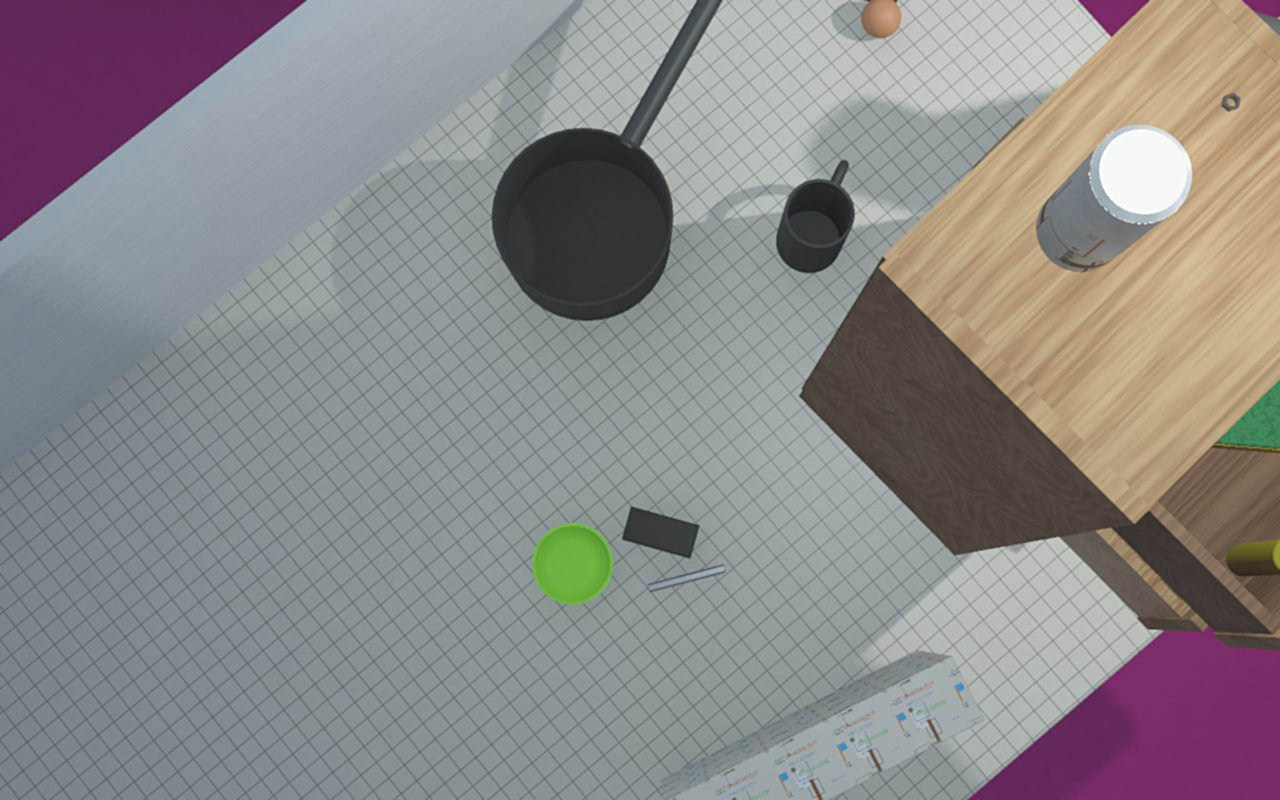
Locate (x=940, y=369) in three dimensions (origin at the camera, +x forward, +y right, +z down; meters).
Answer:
(1.045, 0.195, -0.020)

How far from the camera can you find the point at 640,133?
151.1 cm

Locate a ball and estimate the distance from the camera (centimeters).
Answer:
(881,18), 158.0 centimeters

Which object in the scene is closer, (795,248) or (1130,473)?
(1130,473)

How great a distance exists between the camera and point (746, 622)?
5.072 feet

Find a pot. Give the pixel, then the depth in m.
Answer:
[594,205], 1.596 m

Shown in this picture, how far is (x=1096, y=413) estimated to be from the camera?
3.159ft

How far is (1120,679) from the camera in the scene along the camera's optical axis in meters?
2.46

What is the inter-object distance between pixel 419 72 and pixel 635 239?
270mm

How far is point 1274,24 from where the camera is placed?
1.30 meters

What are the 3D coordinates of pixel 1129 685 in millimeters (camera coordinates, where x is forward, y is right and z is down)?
(2463, 747, 436)

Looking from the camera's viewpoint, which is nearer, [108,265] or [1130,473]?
[1130,473]

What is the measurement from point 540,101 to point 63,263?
524mm

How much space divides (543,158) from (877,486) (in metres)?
0.45

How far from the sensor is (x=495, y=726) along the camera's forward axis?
153.7 centimetres

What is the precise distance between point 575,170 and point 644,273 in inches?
4.91

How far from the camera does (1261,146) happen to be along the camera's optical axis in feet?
3.22

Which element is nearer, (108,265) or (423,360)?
(108,265)

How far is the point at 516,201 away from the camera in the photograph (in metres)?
1.60
